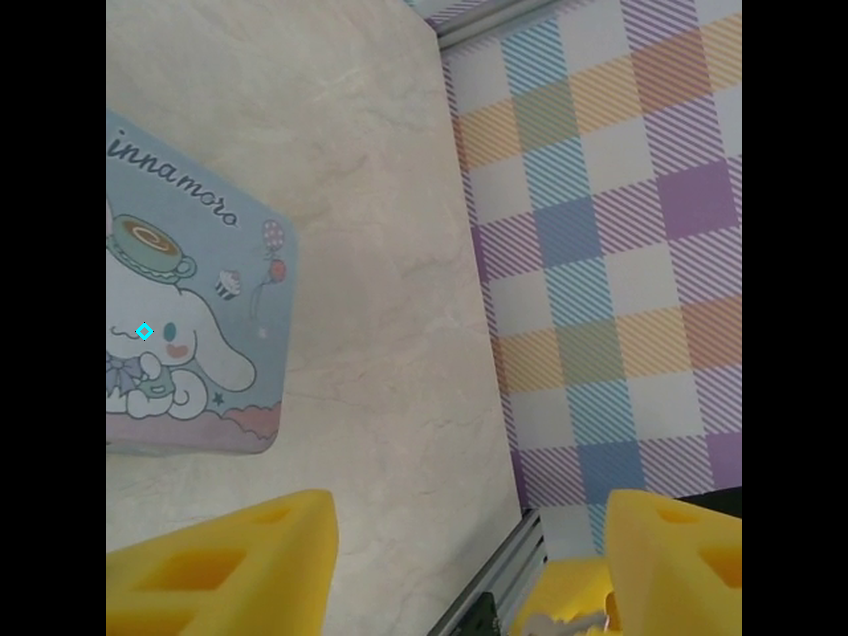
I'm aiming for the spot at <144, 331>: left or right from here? Left
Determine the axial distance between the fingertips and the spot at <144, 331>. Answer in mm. About 117 mm
